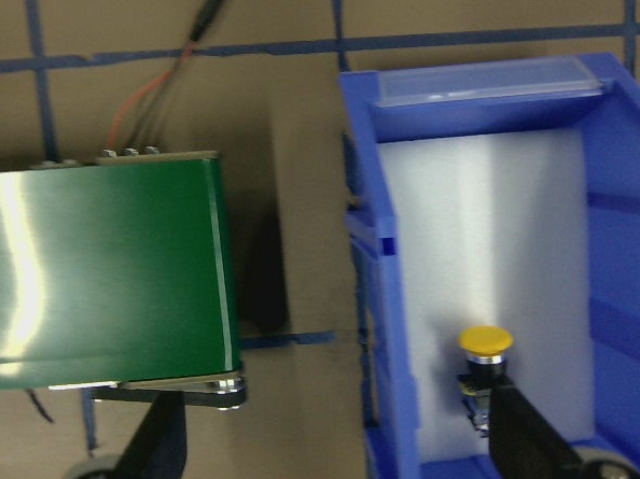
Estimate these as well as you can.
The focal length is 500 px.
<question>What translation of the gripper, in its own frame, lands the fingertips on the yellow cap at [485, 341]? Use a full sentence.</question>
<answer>The gripper should go 5.1 inches to the right, 2.3 inches down and 8.5 inches forward.</answer>
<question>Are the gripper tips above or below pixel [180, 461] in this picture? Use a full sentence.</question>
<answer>In the picture, the gripper tips are above pixel [180, 461].</answer>
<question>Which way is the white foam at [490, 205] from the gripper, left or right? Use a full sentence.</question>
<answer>For alignment with the white foam at [490, 205], the direction of travel is right.</answer>
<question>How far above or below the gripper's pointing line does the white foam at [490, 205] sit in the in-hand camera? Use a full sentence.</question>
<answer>From the hand camera's perspective, the white foam at [490, 205] is offset from the gripper centerline by 1.7 inches up.</answer>
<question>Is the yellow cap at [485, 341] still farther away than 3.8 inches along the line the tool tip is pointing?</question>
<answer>Yep</answer>
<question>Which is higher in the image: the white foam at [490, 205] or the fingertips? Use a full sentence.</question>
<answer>In the image, the white foam at [490, 205] appears higher than the fingertips.</answer>
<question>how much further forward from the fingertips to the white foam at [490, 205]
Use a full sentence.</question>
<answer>Looking down the gripper's axis, the fingertips are behind the white foam at [490, 205] by 9.3 inches.</answer>
